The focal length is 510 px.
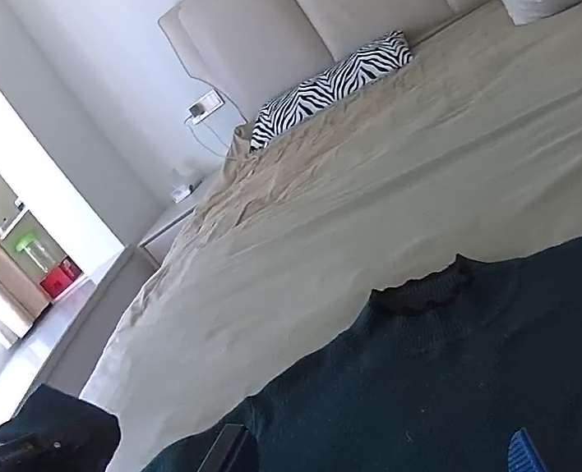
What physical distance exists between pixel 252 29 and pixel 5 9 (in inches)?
57.31

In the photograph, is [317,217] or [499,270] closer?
[499,270]

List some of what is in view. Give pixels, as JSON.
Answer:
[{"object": "dark green knit sweater", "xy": [478, 433]}]

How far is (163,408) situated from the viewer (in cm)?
61.5

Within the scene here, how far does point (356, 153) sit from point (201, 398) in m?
0.588

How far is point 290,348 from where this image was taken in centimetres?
53.3

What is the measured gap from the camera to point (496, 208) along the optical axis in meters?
0.497

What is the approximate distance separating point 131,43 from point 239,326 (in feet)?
6.354

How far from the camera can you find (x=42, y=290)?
2.605 m

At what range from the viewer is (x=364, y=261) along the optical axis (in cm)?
58.9

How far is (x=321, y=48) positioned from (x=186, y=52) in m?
0.590

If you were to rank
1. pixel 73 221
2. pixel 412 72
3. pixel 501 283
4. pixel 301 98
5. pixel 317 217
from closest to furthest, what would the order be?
pixel 501 283
pixel 317 217
pixel 412 72
pixel 301 98
pixel 73 221

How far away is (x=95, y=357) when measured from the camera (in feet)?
5.924

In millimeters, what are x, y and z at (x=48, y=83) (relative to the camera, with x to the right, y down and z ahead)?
(-1231, -783, 2293)

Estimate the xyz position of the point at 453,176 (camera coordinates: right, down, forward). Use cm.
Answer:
(20.2, -7.8, 62.4)

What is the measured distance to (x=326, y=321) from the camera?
529mm

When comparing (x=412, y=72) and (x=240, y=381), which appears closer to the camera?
(x=240, y=381)

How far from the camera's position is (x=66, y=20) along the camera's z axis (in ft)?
7.149
